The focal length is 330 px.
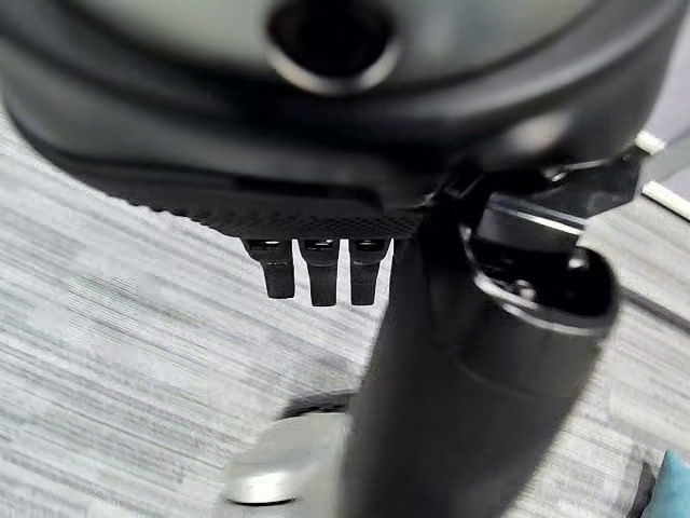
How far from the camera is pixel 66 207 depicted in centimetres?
60.0

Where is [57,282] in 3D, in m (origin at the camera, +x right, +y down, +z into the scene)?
(-0.536, 0.019, 0.576)

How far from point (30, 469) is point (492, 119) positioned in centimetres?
81.3

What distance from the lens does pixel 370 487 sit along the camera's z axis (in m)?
0.102

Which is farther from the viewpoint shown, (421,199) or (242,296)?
(242,296)

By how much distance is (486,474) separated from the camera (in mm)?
75

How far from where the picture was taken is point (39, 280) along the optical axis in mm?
571

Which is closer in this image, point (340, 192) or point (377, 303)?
point (340, 192)

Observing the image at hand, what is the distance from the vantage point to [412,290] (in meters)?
0.071

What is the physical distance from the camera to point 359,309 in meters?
0.648

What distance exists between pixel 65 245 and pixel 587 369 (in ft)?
2.573

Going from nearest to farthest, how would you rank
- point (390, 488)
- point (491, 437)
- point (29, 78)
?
point (29, 78)
point (491, 437)
point (390, 488)

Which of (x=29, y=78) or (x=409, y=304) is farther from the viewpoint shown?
(x=409, y=304)

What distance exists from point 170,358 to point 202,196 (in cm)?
63.1

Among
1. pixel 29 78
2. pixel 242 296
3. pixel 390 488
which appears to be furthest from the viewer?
pixel 242 296

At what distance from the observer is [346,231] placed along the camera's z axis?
8.1 cm

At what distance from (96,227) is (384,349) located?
2.376 ft

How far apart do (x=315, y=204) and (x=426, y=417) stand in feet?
0.176

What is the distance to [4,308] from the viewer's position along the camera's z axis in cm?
55.0

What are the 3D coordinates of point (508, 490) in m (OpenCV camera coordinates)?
(0.036, 0.053, 0.079)

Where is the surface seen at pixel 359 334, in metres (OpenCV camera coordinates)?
(-0.002, 0.123, 0.643)

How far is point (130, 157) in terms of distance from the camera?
5.4 cm

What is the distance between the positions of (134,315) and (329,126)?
679mm
